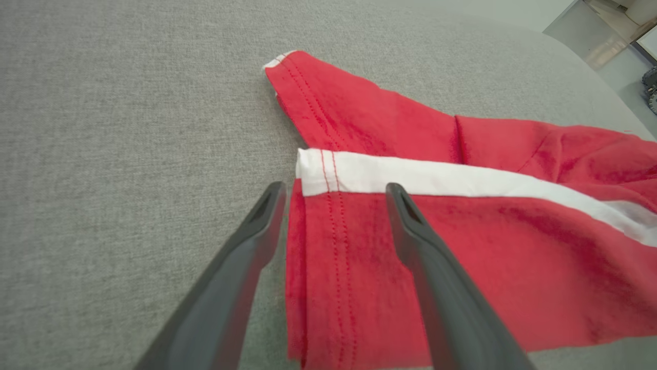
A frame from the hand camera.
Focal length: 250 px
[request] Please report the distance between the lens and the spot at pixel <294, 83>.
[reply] Approximately 146 mm.
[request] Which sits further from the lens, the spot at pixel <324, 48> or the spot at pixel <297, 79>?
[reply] The spot at pixel <324, 48>.
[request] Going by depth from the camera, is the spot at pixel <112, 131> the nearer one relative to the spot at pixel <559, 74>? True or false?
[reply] True.
